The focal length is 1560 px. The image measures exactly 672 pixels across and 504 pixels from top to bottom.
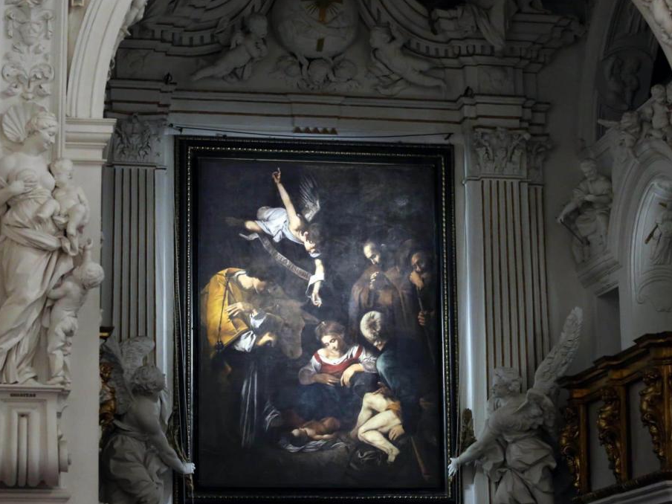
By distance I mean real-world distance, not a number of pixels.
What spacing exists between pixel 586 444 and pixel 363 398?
2336mm

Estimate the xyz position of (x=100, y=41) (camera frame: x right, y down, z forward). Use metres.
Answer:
(-1.59, -1.42, 10.62)

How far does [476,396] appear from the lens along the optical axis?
1546 centimetres

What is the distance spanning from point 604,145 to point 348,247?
2.77 metres

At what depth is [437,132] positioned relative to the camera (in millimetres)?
16186

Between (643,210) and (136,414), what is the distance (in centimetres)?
500

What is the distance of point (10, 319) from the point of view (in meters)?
9.69

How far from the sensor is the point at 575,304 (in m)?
15.8

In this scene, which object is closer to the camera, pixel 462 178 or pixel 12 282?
pixel 12 282

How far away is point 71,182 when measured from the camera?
10.2 m

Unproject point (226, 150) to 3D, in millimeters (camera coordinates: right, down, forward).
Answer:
(-1109, -1027, 15870)

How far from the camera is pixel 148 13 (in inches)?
607

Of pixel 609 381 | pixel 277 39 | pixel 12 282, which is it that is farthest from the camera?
pixel 277 39

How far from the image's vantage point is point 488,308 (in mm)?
15644

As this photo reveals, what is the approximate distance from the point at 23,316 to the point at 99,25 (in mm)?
2162

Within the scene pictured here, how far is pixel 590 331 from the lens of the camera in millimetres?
15625

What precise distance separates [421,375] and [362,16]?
12.3 ft

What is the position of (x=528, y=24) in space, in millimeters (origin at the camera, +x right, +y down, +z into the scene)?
(1988, -2358, 16132)

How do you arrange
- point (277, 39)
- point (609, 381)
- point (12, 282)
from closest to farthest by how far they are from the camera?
point (12, 282) < point (609, 381) < point (277, 39)

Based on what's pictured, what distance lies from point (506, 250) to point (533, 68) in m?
2.02

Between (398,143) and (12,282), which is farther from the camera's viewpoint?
(398,143)

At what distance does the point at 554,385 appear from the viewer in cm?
1486
